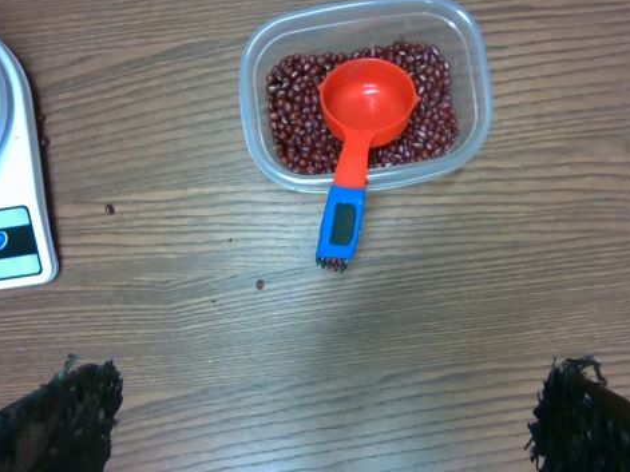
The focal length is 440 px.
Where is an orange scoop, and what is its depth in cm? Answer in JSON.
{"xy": [368, 95], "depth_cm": 31.5}
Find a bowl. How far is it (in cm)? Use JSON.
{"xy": [344, 26], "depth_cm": 28.9}
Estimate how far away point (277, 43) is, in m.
0.29
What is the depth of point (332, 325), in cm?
35.1
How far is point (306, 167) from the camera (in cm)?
31.4
